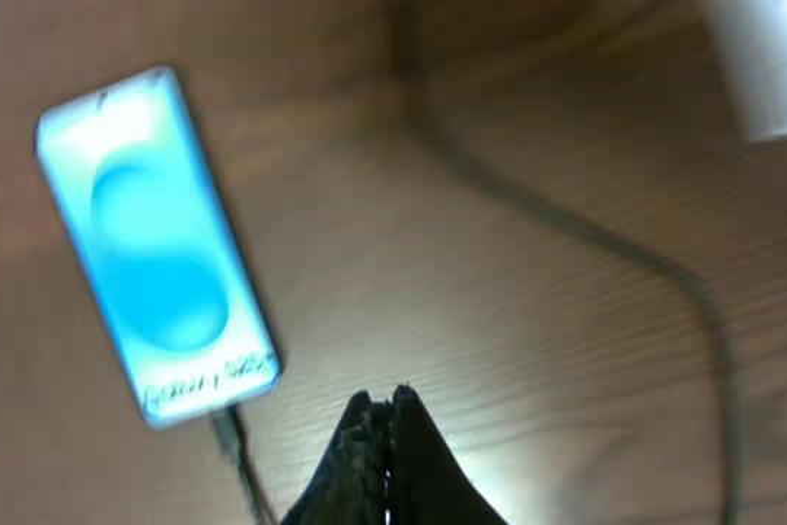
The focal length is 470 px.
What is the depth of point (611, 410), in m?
0.229
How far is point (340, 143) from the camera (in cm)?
22.4
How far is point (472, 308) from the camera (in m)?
0.228
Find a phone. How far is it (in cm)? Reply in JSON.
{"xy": [121, 155], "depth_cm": 22.0}
